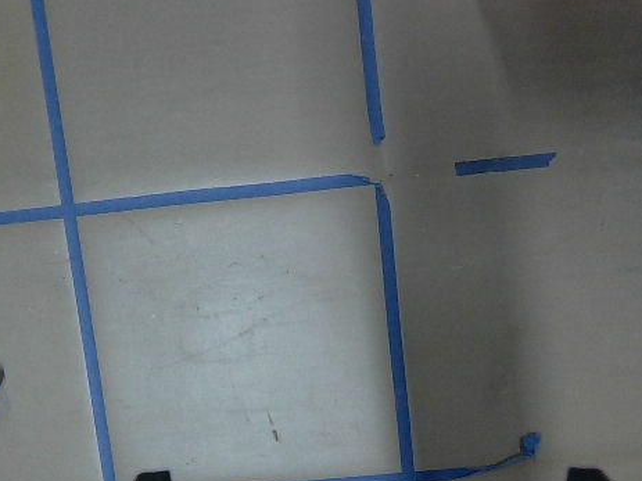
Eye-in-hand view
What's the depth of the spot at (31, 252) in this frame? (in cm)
approximately 49.9 centimeters
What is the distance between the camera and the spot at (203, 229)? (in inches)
approximately 19.3 inches
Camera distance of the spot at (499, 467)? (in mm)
approximately 505 millimeters
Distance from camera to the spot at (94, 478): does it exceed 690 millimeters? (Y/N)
N
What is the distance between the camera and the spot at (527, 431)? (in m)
approximately 0.501 meters
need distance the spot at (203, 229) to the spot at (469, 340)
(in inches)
approximately 8.7 inches
